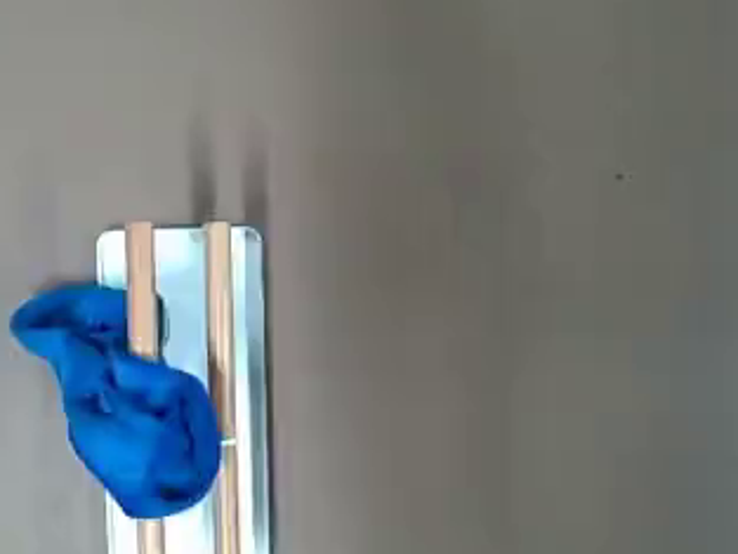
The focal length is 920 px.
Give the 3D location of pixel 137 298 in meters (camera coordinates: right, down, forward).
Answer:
(-0.119, 0.011, 0.458)

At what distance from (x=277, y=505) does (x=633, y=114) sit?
0.350 metres

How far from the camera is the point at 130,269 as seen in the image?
0.459m

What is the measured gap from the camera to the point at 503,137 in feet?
2.032

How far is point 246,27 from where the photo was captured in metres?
0.591

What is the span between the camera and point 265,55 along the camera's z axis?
23.37 inches

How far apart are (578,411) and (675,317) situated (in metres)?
0.091

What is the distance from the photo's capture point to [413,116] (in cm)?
61.0

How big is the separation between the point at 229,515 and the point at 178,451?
0.075m

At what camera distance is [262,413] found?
595 mm

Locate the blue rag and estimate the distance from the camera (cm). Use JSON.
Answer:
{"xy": [126, 399], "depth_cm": 44.5}

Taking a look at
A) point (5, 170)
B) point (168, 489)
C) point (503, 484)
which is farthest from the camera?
point (503, 484)

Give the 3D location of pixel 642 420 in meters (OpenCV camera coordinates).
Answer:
(0.182, 0.097, 0.638)

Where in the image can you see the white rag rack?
[244, 526]

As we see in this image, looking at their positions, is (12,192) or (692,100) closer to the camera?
(12,192)

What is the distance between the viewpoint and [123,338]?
1.677 feet

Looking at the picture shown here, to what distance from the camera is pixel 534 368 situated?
2.052ft

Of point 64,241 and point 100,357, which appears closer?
point 100,357

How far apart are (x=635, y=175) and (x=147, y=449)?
377 mm
